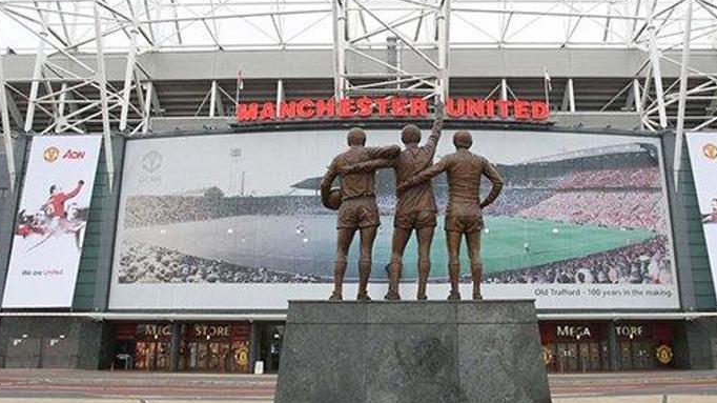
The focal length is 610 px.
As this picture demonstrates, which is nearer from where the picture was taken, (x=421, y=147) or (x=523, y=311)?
(x=523, y=311)

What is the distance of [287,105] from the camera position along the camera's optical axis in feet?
135

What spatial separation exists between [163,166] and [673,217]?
3440cm

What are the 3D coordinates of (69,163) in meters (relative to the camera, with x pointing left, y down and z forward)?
(19.89, -2.60, 42.63)

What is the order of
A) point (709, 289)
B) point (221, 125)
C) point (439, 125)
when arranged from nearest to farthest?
point (439, 125), point (709, 289), point (221, 125)

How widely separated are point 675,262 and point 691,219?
3.26 m

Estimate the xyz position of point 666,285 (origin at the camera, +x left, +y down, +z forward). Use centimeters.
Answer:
(-1968, 538, 3802)

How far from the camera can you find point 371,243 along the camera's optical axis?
10143mm

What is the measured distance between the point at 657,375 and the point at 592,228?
10265 mm

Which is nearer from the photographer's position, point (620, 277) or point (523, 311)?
point (523, 311)

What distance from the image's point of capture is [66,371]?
3625cm

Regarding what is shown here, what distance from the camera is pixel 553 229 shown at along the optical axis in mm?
38556

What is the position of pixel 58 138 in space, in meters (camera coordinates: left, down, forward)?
(21.04, -4.42, 43.42)

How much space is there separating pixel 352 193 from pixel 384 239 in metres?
28.8

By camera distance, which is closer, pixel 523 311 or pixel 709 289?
pixel 523 311

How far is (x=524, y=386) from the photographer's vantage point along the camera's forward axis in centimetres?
842

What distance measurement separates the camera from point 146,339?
138ft

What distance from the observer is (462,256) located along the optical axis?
37116 millimetres

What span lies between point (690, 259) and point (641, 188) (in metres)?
5.43

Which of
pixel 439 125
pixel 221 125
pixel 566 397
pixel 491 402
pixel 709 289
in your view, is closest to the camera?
pixel 491 402

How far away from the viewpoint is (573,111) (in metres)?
48.1

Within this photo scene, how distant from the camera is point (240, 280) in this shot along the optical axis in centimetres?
3885

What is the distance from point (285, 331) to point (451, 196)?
11.7 ft
